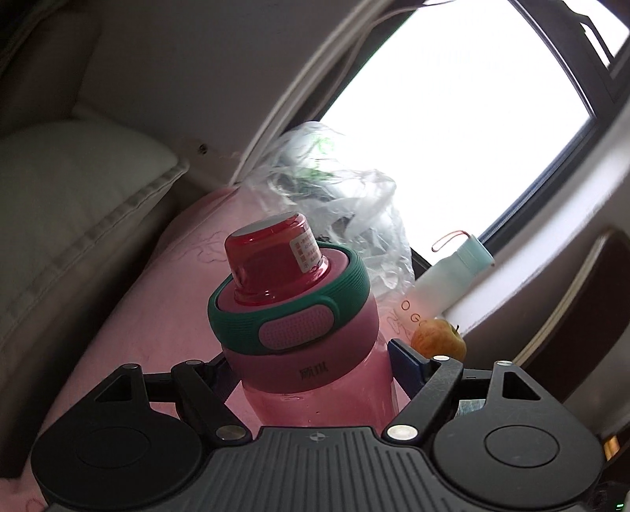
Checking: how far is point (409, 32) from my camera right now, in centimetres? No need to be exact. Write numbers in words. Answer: thirty-four centimetres
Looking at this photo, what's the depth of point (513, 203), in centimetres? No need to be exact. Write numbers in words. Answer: forty-eight centimetres
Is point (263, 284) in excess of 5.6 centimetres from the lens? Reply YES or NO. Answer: YES
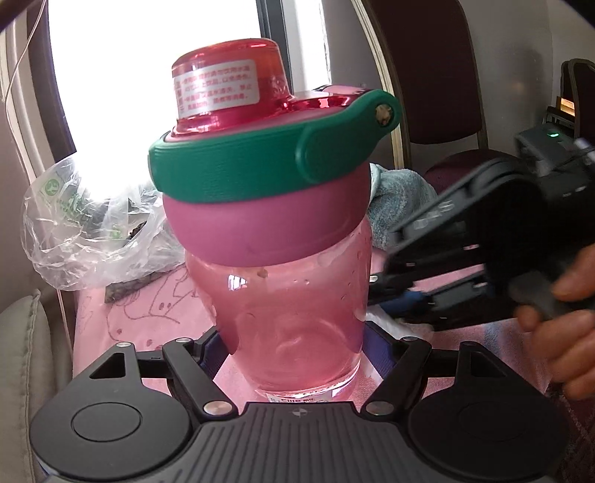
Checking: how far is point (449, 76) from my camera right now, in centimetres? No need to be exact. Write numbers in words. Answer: forty-one centimetres
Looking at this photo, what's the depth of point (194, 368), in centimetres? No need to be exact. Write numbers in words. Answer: eight centimetres
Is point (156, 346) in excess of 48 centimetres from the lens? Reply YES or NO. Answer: NO
